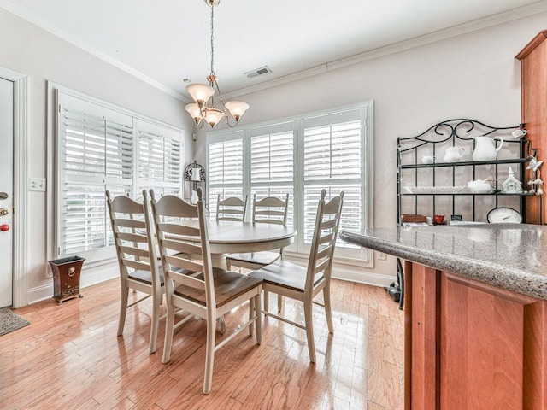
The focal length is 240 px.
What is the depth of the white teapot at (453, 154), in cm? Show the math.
Edges: (444, 154), (464, 154)
Actual size ≈ 19.4 cm
Apparent size = 464 − 444 = 20 px
Depth = focal length × actual size ÷ apparent size = 240 × 19.4 ÷ 20 = 232.8 cm
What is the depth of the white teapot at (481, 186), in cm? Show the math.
Edges: (467, 186), (491, 186)
Actual size ≈ 22.3 cm
Apparent size = 491 − 467 = 24 px
Depth = focal length × actual size ÷ apparent size = 240 × 22.3 ÷ 24 = 223.0 cm
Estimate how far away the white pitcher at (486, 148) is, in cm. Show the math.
Edges: (473, 148), (501, 148)
Actual size ≈ 26.0 cm
Apparent size = 501 − 473 = 28 px
Depth = focal length × actual size ÷ apparent size = 240 × 26.0 ÷ 28 = 222.9 cm
